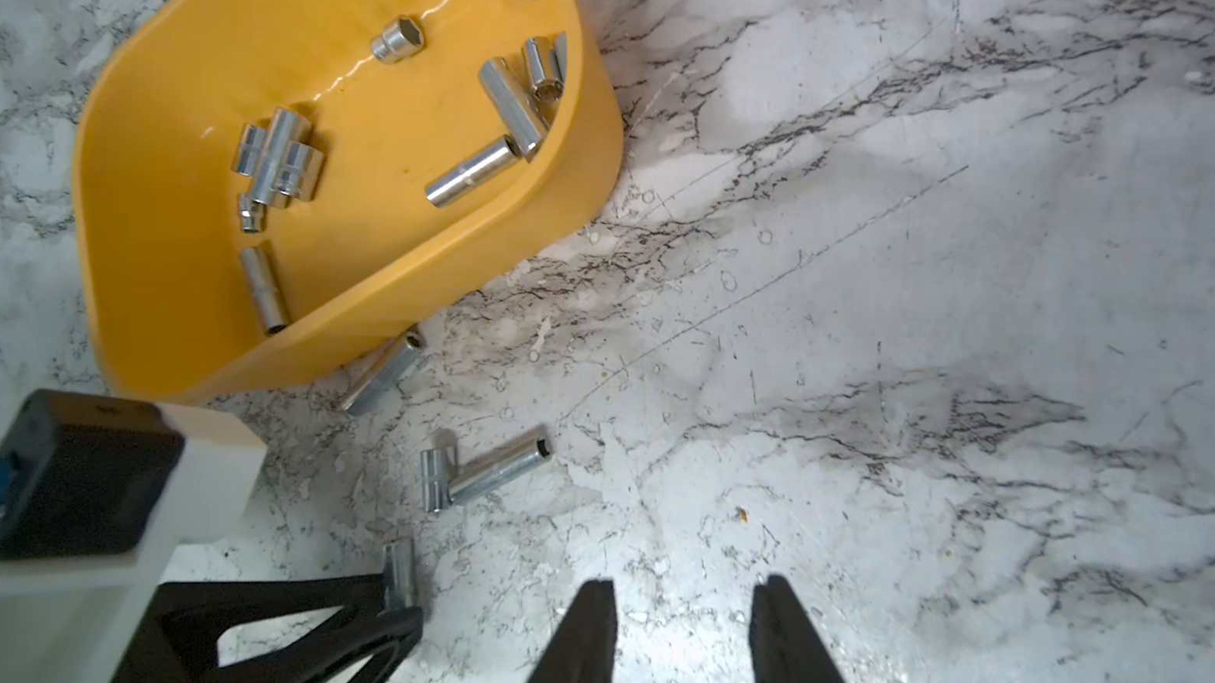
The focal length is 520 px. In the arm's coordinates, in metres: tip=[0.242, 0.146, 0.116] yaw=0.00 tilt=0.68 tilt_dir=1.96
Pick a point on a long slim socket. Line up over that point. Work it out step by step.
Long slim socket: at (497, 158)
Where the gripper would land: (770, 509)
Error right in the image ≈ -0.118 m
Error up in the image ≈ 0.138 m
Image right, in the arm's axes = (cos(yaw), sin(yaw)) = (cos(0.00), sin(0.00)) = (1.000, 0.000)
Image up, in the arm's axes = (-sin(yaw), cos(yaw)) = (0.000, 1.000)
Move = error right × image right + error up × image up = -0.118 × (1.000, 0.000) + 0.138 × (0.000, 1.000) = (-0.118, 0.138) m
Target = tip + move = (0.242, 0.146) + (-0.118, 0.138) = (0.124, 0.284) m
Length of the move = √((-0.118)² + 0.138²) = 0.182 m
Lined up already (within 0.02 m)? 0.182 ≥ 0.02, so no
